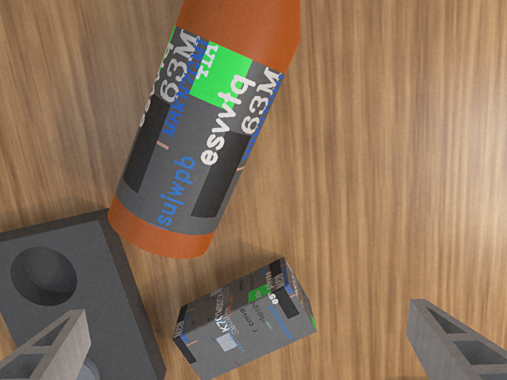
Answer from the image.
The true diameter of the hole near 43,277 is 4.3 centimetres.
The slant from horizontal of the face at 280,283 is 89 degrees.
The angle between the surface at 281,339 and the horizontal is 0 degrees.
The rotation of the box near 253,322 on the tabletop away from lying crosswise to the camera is 29 degrees.
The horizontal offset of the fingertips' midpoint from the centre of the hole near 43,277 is 14.6 centimetres.
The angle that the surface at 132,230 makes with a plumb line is 68 degrees.
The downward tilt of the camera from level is 72 degrees.
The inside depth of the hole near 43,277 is 1.6 centimetres.
